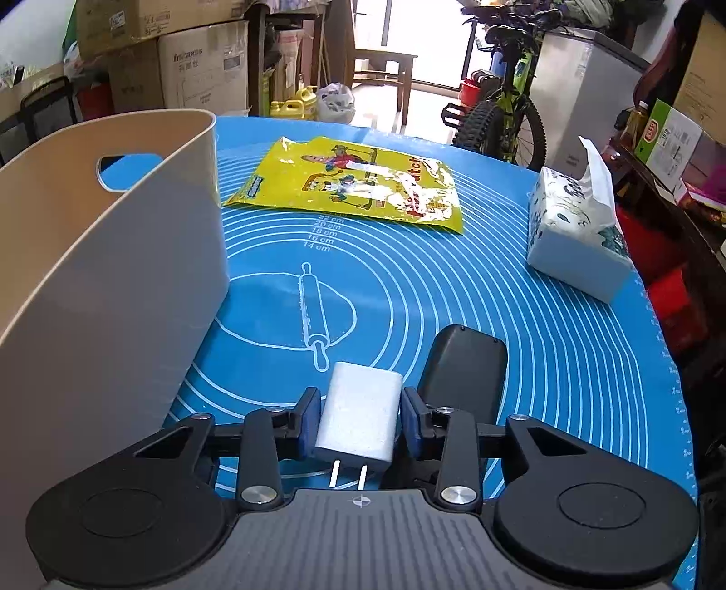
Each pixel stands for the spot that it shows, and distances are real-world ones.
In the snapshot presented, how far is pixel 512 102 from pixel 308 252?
0.801 metres

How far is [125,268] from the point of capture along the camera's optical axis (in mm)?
95

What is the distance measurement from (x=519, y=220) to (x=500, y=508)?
1.065ft

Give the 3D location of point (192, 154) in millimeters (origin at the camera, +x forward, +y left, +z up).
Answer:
(113, 69, 67)

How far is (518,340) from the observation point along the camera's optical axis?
0.213m

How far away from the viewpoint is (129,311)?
0.104 m

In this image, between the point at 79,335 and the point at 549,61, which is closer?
the point at 79,335

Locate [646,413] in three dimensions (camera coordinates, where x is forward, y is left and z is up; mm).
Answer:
(180, -212, -70)

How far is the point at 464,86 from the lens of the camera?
160.6 centimetres

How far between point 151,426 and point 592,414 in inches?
10.09

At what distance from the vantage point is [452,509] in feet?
0.182

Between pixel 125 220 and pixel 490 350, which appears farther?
pixel 490 350

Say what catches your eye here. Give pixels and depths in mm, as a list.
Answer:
- tissue pack [577, 235]: 221 mm
- white charger [358, 413]: 132 mm
- black remote [467, 368]: 177 mm
- desk [522, 363]: 201 mm
- yellow packet [349, 182]: 308 mm

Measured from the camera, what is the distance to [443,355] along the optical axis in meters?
0.184

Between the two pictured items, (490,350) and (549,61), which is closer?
(490,350)

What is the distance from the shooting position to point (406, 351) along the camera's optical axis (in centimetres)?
20.1

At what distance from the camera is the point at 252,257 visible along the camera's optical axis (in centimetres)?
24.1
